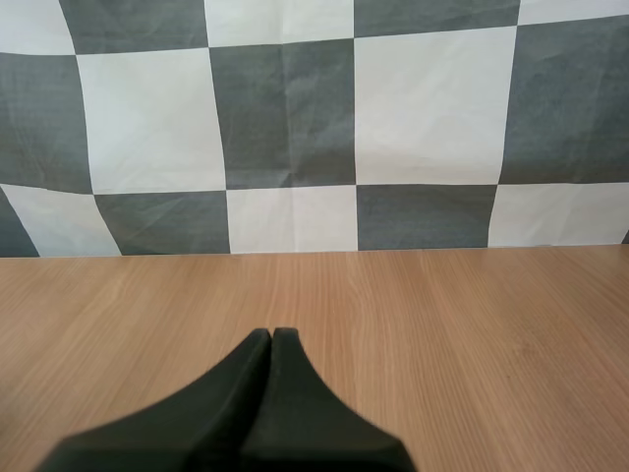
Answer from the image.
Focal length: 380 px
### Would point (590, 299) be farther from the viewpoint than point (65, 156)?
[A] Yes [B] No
[B]

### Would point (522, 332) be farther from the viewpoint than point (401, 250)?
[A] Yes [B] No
[B]

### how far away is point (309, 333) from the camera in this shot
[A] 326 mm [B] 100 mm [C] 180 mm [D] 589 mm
[A]

